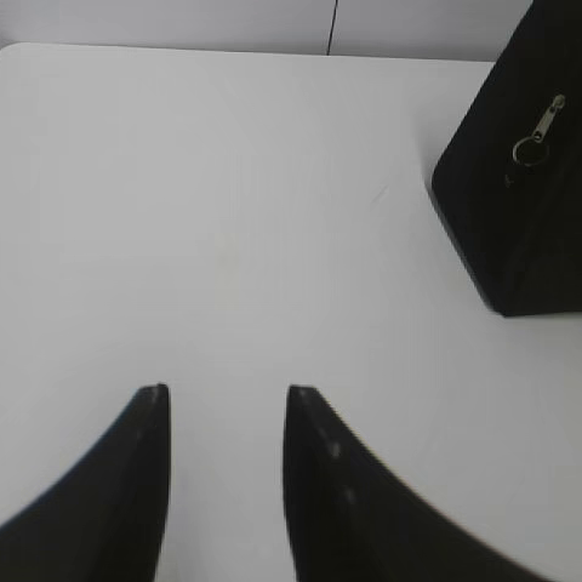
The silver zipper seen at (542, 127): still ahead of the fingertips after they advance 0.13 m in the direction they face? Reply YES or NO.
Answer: YES
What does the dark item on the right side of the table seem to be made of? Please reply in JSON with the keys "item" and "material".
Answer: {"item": "dark item on the right", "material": "fabric"}
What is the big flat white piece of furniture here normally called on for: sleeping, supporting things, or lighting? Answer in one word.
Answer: Supporting
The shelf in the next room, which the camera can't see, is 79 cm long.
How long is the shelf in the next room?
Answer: The shelf in the next room is 79 cm long.
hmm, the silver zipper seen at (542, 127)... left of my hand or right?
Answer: Right
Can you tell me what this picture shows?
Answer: A mostly empty white tabletop is seen from above, with two dark gripper fingers at the bottom and a black item with a metal zipper pull and ring at the right edge.
